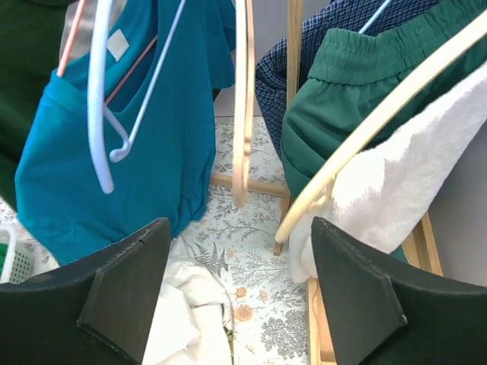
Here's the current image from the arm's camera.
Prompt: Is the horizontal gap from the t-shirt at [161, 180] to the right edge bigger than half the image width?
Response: yes

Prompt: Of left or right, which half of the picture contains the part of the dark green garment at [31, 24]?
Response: left

